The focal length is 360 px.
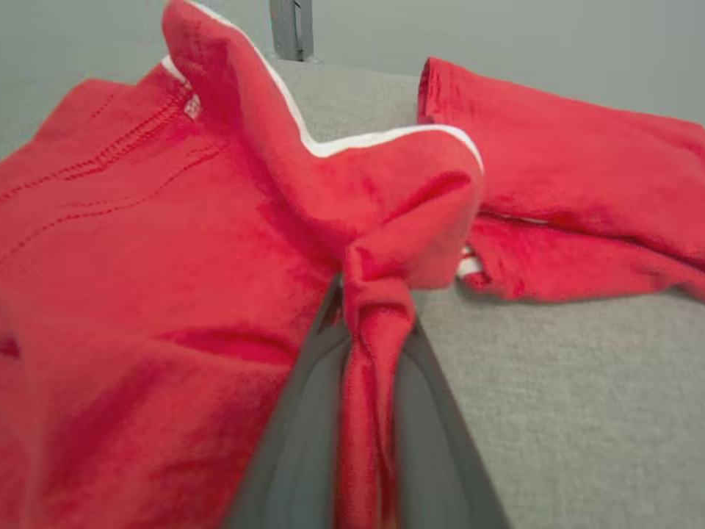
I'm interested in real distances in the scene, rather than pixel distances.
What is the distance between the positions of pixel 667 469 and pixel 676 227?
0.364 ft

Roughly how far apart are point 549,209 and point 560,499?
11.5 centimetres

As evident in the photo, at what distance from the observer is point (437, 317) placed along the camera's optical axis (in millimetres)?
150

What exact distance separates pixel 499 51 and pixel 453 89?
403mm

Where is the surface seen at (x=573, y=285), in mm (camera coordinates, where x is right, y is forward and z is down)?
(98, 154, 9)

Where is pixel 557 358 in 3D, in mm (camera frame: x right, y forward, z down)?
(84, 143, 38)

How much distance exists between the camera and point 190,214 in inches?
5.54

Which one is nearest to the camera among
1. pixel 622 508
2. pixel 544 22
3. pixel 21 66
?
pixel 622 508

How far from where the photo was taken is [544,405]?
0.132 m

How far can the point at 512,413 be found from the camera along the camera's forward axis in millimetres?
130

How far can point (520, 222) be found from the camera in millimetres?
167

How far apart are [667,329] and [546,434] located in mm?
85

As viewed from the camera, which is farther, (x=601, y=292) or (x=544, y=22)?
(x=544, y=22)

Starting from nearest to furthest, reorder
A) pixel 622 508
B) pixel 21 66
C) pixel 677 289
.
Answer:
pixel 622 508
pixel 677 289
pixel 21 66

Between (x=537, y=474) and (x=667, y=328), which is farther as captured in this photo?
(x=667, y=328)

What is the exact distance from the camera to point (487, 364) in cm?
14.0

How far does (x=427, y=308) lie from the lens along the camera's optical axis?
0.151m

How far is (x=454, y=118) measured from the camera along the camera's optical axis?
0.657 feet

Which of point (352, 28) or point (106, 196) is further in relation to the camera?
point (352, 28)

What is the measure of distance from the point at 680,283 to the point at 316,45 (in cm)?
58.3

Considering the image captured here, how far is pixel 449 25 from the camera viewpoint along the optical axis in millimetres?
507

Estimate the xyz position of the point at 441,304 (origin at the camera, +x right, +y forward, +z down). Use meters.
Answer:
(0.038, 0.153, 0.017)

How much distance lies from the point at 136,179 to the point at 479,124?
0.171 m
